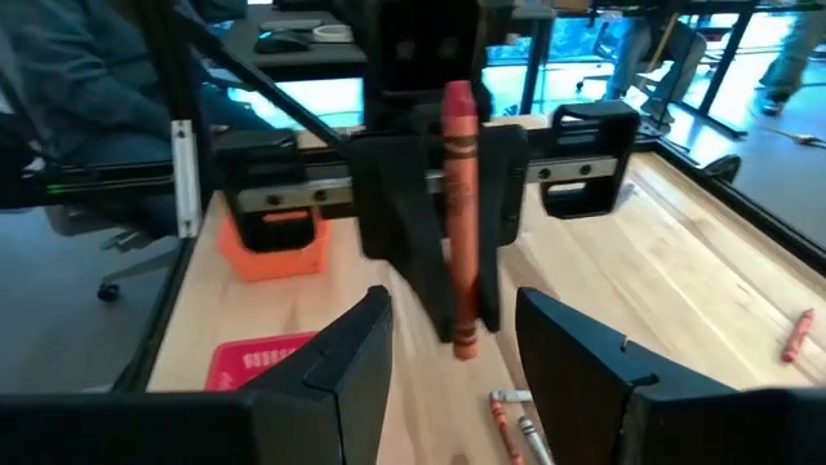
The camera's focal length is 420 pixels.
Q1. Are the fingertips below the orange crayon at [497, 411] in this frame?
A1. No

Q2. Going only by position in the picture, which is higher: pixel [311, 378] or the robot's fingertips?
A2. The robot's fingertips

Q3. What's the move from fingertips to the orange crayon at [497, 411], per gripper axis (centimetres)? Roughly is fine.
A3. Right 5 centimeters, down 20 centimeters, forward 18 centimeters

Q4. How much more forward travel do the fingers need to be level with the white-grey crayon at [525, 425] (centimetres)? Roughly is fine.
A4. Roughly 17 centimeters

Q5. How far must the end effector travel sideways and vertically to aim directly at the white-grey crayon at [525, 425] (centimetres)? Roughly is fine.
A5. Right 7 centimeters, down 21 centimeters

